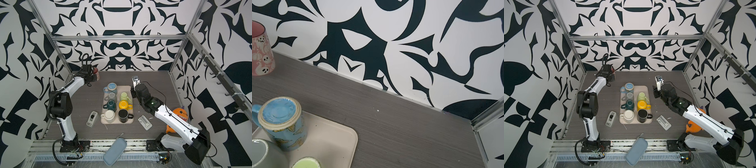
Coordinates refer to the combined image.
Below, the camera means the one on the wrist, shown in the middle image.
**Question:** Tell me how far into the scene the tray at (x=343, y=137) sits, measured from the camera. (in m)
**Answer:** 0.404 meters.

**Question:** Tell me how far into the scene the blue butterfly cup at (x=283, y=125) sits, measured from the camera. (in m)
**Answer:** 0.276 meters.

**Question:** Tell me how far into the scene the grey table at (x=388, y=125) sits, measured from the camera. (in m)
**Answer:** 0.467 meters.

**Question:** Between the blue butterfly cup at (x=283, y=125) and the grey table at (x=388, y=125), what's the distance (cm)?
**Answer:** 31.5 centimeters.

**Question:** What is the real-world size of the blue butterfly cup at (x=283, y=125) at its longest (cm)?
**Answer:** 13.1 centimeters.

